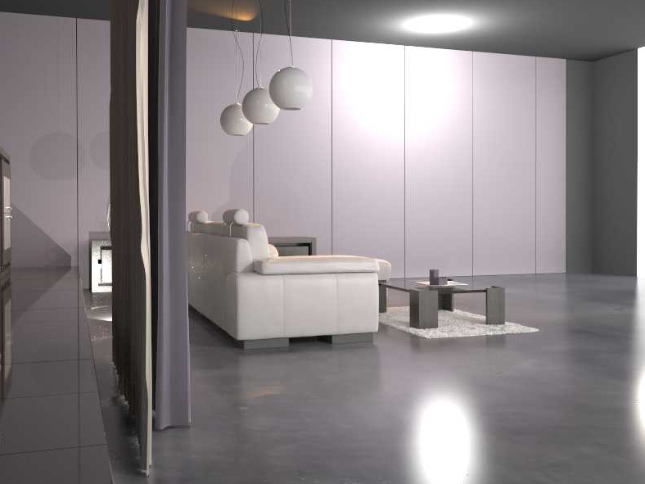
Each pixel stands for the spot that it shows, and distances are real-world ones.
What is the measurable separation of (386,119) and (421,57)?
958 mm

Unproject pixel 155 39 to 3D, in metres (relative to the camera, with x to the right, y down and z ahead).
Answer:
(-0.71, -0.86, 3.08)

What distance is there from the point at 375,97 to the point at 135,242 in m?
7.03

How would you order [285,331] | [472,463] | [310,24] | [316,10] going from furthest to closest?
[310,24], [316,10], [285,331], [472,463]

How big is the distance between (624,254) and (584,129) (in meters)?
1.86

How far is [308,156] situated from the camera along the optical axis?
8898mm

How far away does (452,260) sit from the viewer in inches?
378

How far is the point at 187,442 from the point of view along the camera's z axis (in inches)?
103

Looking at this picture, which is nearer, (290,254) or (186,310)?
(186,310)

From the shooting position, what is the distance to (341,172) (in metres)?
9.05

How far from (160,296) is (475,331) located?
2866mm

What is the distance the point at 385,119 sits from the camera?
922cm

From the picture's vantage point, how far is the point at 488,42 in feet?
30.0

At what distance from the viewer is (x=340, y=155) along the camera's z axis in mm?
9041

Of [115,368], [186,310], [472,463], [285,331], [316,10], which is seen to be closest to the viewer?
[472,463]

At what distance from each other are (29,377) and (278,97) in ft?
10.1

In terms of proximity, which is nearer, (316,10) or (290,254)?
(316,10)

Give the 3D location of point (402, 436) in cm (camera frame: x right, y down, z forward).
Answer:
(29, 71, 267)

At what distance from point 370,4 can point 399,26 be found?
963 millimetres

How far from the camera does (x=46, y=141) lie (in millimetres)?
7912

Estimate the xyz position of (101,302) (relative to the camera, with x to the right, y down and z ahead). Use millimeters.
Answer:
(-2071, 568, 6834)

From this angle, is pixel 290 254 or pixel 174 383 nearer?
pixel 174 383

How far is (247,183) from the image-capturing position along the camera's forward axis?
866 centimetres
